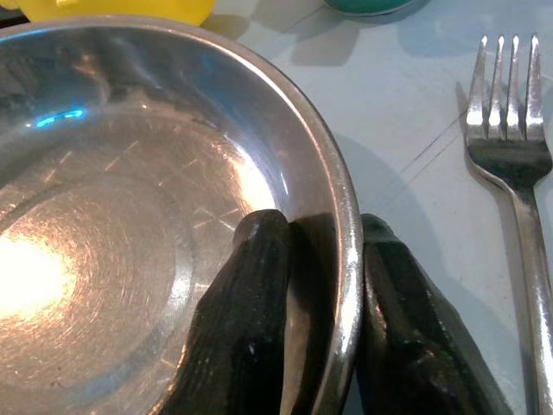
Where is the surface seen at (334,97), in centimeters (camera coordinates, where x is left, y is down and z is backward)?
(-2.5, -4.6, -15.0)

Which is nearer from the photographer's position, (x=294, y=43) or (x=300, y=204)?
(x=300, y=204)

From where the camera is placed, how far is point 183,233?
0.397 ft

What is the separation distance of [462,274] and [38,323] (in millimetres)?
131

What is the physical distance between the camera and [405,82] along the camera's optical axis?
146 mm

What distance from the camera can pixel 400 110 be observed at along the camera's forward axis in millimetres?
139

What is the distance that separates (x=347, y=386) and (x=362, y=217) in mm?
37

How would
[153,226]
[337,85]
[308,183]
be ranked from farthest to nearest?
[337,85]
[153,226]
[308,183]

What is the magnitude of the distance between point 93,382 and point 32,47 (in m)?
0.12

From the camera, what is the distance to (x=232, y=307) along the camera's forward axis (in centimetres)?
6.1

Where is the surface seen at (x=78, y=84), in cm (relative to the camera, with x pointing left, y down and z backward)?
(7.6, -4.6, -13.2)

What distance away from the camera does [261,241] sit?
0.08 metres

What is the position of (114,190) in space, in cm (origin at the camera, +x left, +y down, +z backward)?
(6.2, -0.5, -13.2)

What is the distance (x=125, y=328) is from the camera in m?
0.11

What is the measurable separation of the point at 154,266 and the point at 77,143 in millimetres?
65

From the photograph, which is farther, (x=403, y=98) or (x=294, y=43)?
(x=294, y=43)

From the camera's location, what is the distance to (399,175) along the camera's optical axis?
124 mm

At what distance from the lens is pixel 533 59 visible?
0.12 m

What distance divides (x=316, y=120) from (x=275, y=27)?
0.410ft

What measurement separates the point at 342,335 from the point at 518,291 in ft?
0.20

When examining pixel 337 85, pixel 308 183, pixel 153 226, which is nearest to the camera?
pixel 308 183

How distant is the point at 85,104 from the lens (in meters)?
0.14
